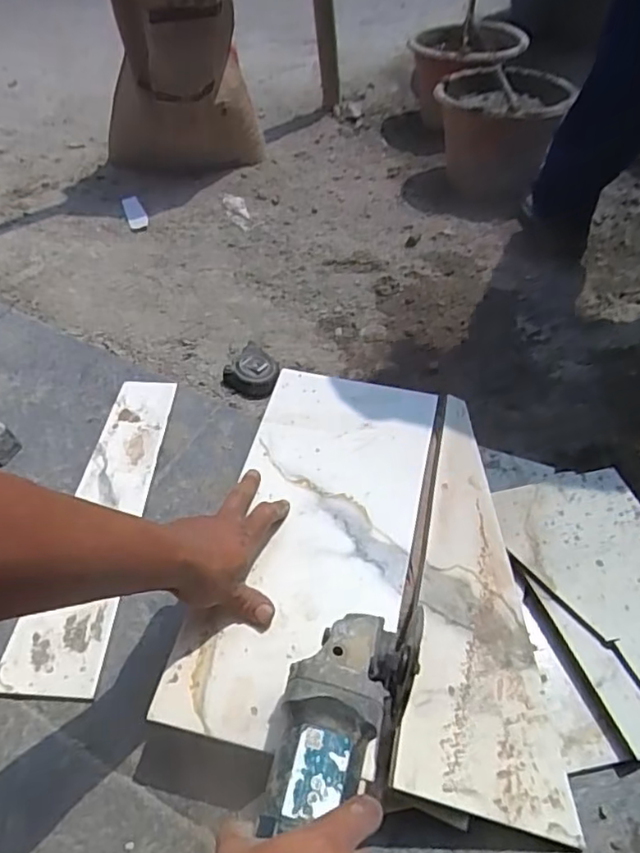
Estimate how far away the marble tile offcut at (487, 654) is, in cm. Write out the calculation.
Endpoints: (450, 395), (572, 847)
Physical span ≈ 44.9 cm
Span in pixels = √((572 - 450)² + (847 - 395)²) = 468 px
Focal length ≈ 610 px
Distance from the camera = focal length × physical span / span in pixels = 610 × 44.9 / 468 = 58.5 cm
